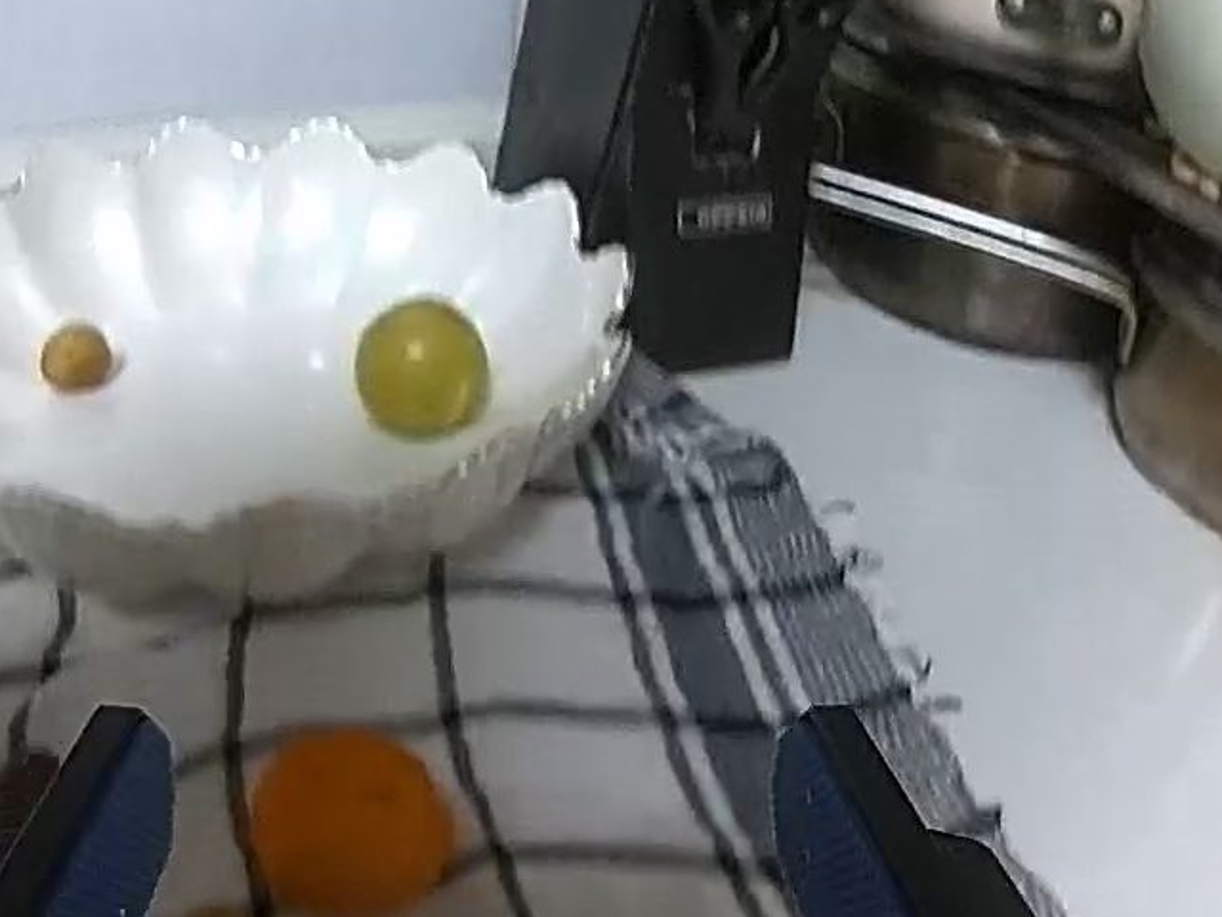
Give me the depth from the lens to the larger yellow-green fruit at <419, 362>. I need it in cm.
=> The distance from the camera to the larger yellow-green fruit at <419, 362> is 39.5 cm.
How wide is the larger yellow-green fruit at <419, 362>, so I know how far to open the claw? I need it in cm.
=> Width-wise, the larger yellow-green fruit at <419, 362> comes in at 4.6 cm.
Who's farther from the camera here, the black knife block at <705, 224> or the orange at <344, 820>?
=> Of the black knife block at <705, 224> and the orange at <344, 820>, the one sitting further away is the black knife block.
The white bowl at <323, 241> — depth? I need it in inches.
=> Along the camera's viewing axis, the white bowl at <323, 241> is 19.4 in out.
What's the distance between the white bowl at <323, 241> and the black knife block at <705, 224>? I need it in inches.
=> The Euclidean distance from the white bowl at <323, 241> to the black knife block at <705, 224> measures 6.3 in.
